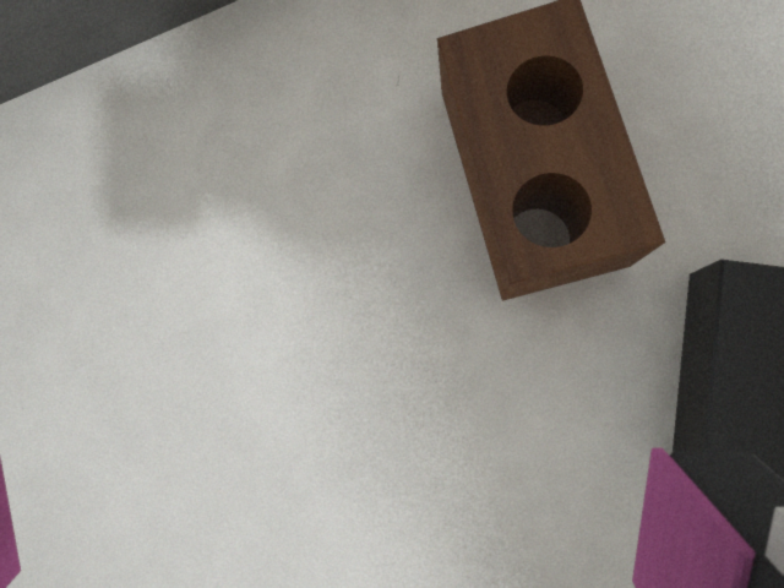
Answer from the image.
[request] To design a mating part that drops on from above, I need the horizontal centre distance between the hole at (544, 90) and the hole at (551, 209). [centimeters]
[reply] 4.0
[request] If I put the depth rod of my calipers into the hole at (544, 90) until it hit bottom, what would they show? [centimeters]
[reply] 3.0
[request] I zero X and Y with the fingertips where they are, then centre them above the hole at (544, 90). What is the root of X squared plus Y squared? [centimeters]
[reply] 12.2
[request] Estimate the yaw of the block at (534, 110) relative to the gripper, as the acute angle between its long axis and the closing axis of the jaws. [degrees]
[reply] 75
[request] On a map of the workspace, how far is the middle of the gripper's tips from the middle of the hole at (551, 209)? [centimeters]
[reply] 8.7
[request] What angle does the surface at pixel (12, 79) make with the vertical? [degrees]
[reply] 0
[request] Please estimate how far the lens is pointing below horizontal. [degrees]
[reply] 79
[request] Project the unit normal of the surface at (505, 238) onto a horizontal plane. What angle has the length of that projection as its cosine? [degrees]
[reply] 89
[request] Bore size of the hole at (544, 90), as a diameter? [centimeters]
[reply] 2.4
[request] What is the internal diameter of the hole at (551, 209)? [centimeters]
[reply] 2.4
